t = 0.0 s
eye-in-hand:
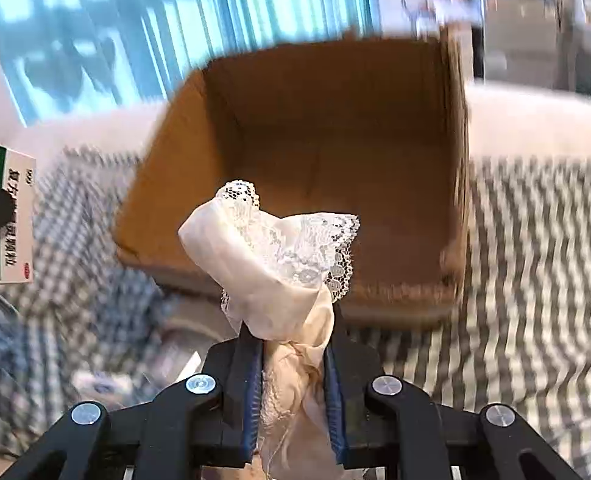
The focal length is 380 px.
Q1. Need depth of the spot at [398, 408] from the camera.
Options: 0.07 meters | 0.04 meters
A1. 0.07 meters

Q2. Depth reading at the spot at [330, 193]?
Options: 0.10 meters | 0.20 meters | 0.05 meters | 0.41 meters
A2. 0.41 meters

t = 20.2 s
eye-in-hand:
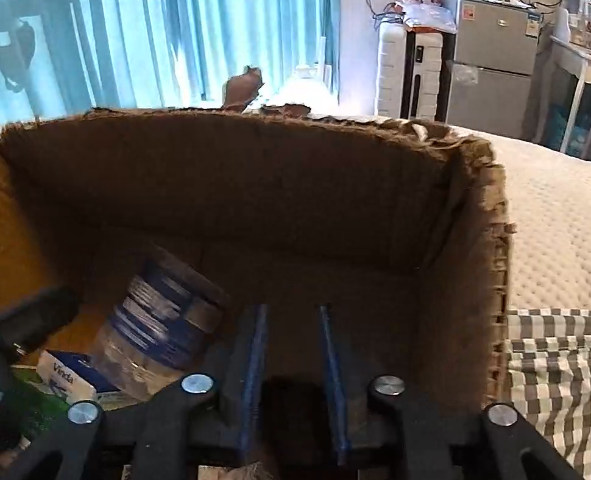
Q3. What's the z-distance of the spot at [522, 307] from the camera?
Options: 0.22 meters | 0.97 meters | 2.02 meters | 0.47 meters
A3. 0.22 meters

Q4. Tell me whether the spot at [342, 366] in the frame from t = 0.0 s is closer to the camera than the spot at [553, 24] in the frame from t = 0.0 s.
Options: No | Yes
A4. Yes

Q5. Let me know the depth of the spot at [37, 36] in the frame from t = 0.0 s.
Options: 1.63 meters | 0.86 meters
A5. 0.86 meters

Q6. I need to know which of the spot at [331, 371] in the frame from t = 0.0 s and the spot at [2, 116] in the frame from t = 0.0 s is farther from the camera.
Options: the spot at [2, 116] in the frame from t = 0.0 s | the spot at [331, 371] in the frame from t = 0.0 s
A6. the spot at [2, 116] in the frame from t = 0.0 s

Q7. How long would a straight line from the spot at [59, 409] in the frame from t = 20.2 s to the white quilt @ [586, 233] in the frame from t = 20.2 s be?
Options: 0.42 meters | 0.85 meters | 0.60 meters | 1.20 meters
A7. 0.42 meters

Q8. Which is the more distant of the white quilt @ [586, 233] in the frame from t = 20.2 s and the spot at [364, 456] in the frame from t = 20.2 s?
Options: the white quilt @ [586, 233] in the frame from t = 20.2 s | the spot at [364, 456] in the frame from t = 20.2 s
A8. the white quilt @ [586, 233] in the frame from t = 20.2 s

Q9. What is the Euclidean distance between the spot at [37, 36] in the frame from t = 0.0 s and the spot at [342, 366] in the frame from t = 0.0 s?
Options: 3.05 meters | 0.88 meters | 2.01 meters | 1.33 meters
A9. 1.33 meters

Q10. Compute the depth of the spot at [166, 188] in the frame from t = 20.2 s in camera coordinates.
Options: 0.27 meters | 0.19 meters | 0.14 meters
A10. 0.19 meters

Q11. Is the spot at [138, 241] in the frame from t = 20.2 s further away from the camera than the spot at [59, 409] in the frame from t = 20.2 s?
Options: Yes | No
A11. Yes

